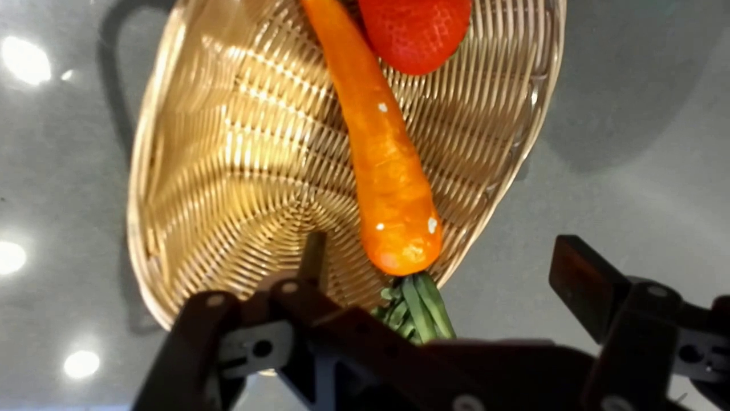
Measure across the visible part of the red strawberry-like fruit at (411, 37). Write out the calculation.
Actual span ≈ 4.0 cm
Edges: (367, 37), (463, 37)
Span in the image = 463 - 367 = 96 px
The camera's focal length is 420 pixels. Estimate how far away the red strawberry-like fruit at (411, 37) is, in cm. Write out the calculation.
Distance = focal length × actual span / span in the image = 420 × 4.0 / 96 = 17.5 cm
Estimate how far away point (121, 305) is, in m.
0.22
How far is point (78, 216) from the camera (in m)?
0.19
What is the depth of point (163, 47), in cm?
12.3
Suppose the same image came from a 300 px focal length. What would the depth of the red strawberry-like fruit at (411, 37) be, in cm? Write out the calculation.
Distance = focal length × actual span / span in the image = 300 × 4.0 / 96 = 12.5 cm
